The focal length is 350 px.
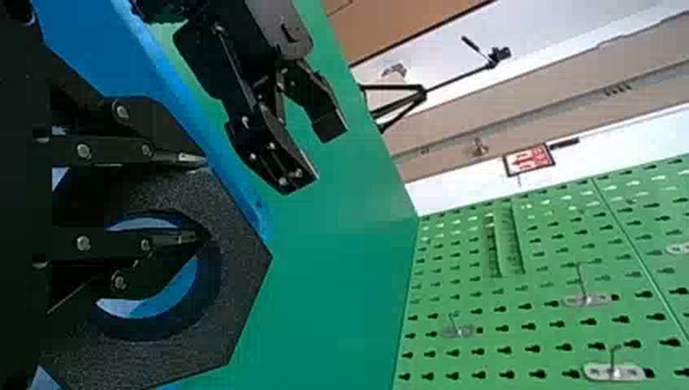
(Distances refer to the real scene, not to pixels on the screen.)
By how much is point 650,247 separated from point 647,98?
101.2cm

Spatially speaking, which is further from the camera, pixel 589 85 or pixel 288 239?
pixel 589 85

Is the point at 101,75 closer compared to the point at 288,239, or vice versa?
the point at 101,75

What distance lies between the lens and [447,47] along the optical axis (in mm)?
2540

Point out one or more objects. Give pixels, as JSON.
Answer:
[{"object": "nut", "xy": [231, 299]}]

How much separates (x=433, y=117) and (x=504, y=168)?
89.0cm

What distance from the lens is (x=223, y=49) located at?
0.608 feet

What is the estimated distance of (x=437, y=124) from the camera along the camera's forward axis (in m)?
2.089

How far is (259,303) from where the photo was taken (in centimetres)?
45.4

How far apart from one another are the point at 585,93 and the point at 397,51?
1.455m

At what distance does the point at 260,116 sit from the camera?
0.605ft

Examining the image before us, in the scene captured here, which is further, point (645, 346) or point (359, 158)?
point (359, 158)

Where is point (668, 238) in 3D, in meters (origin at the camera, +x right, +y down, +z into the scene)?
(0.651, 0.080, 0.701)

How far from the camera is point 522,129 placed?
5.244ft

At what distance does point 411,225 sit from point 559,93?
121.7 centimetres

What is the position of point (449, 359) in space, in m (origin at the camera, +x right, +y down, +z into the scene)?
(0.207, 0.324, 0.699)

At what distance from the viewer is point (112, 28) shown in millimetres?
285

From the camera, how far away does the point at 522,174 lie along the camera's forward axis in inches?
51.73
